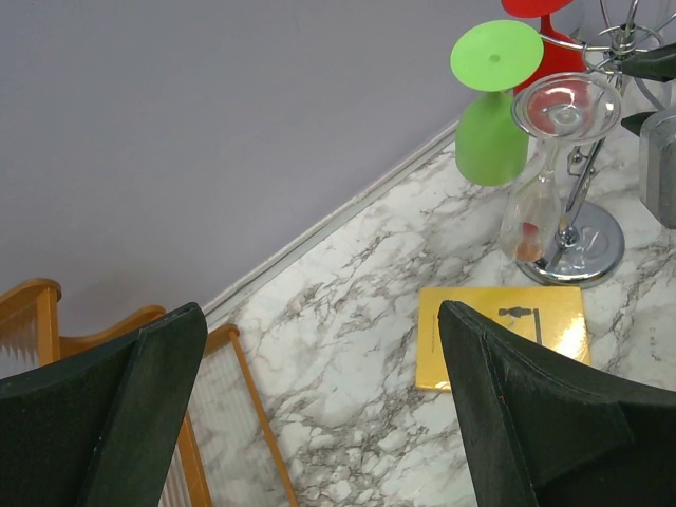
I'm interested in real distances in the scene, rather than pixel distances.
Compute the norm of the vector from point <153, 153> to point <580, 398>. Tell me briefly.
Somewhere around 551mm.
Compute the norm of the vector from point <474, 82> to point <131, 469>. Tell me briefly.
Somewhere around 363mm.
Compute the norm of the vector from point <223, 59> to point <411, 298>. Tell me briefly.
Somewhere around 413mm.
Depth to point <153, 153>, please. Tell me briefly.
Somewhere near 516mm.
what is distance of point <474, 82> to the camera
Tell me briefly.
Looks like 352mm.
